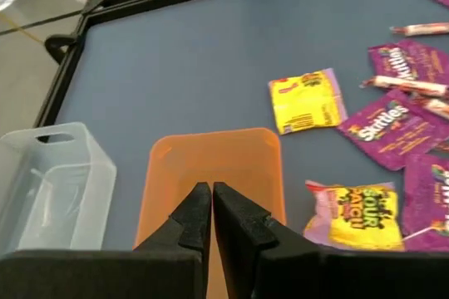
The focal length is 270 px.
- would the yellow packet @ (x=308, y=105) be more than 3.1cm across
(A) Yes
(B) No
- (A) Yes
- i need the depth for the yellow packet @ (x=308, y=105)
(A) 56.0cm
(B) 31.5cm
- (B) 31.5cm
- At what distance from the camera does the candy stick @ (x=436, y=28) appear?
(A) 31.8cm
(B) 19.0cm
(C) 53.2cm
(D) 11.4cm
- (A) 31.8cm
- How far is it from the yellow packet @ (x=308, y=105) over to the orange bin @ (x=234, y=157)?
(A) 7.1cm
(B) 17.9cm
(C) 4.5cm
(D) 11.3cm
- (D) 11.3cm
